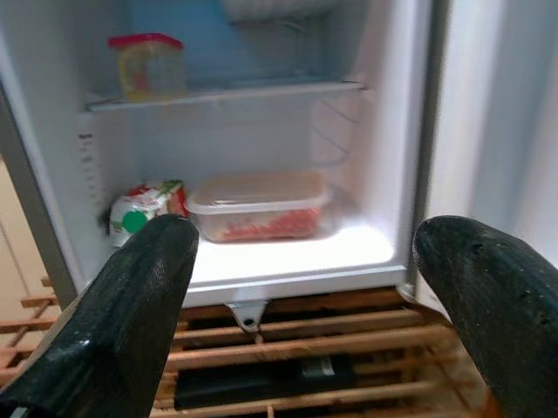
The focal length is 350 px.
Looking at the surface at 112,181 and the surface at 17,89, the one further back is the surface at 112,181.
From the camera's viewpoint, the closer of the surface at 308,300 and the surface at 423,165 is the surface at 423,165.
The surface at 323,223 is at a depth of 49.0 centimeters.
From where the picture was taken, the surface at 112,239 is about 43.8 centimeters away.
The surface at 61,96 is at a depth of 37.9 centimeters.
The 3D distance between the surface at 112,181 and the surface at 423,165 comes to 38.3 centimeters.
